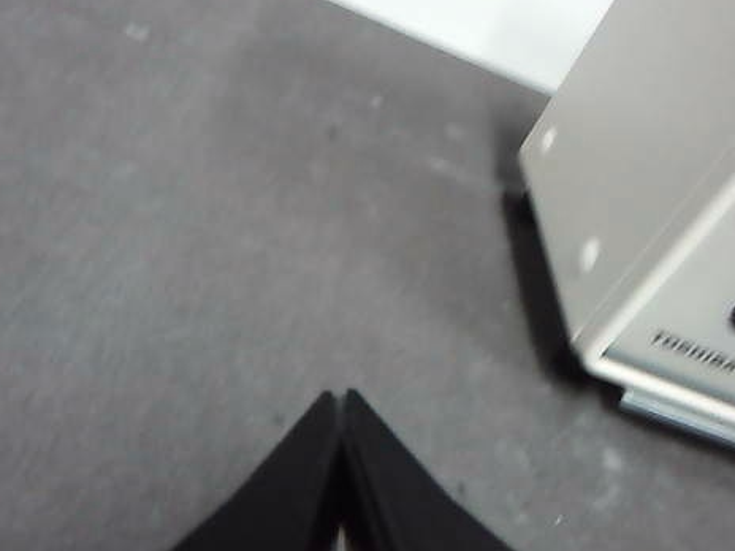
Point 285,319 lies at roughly thirty-one centimetres from the camera.
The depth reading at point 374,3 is sixty-nine centimetres.
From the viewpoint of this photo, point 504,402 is thirty-three centimetres away.
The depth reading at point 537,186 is forty-three centimetres.
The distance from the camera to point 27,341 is twenty-five centimetres.
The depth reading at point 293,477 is nine centimetres.
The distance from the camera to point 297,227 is thirty-seven centimetres.
